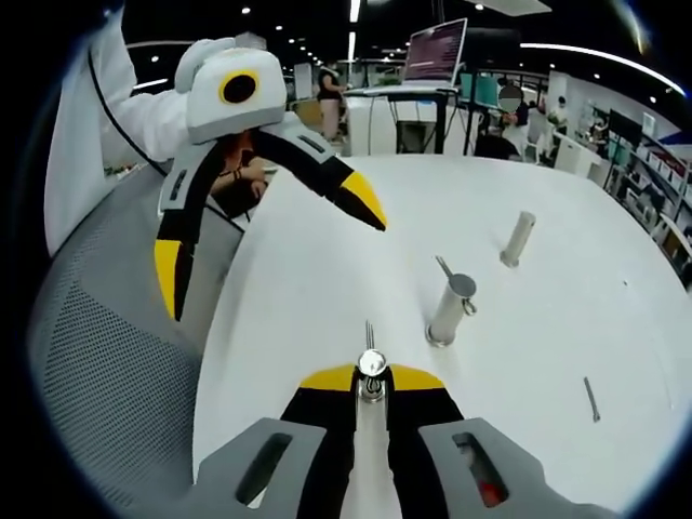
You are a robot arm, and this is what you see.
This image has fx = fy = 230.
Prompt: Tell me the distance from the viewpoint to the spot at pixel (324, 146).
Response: 6.4 inches.

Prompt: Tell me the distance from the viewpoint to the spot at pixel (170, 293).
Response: 3.8 inches.

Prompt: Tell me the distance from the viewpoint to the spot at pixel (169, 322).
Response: 6.7 inches.

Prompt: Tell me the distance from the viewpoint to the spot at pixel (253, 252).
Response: 10.4 inches.

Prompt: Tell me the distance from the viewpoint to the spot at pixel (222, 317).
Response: 7.7 inches.

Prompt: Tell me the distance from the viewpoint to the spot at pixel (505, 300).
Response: 7.6 inches.

